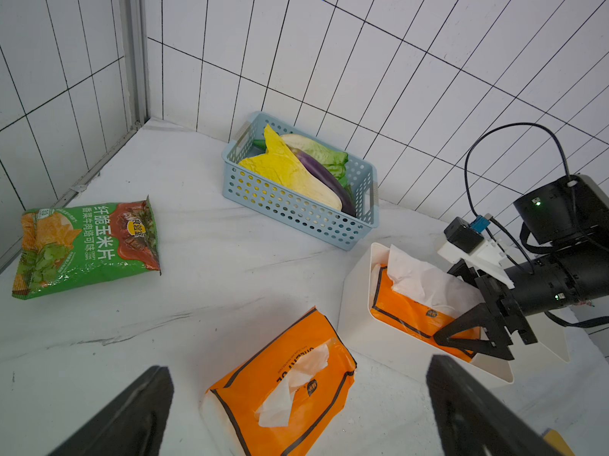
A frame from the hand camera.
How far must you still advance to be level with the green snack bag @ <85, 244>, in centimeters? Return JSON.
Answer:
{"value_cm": 20.1}
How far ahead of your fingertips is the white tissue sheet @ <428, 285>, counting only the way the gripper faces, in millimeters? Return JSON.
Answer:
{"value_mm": 212}
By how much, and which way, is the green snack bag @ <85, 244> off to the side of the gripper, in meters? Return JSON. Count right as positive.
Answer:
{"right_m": -0.236}
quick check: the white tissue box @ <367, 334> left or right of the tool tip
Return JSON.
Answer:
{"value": "right"}
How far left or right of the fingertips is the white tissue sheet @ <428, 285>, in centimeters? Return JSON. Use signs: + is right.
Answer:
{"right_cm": 19.2}
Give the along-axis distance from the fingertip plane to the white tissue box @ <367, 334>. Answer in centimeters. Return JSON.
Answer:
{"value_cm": 17.9}
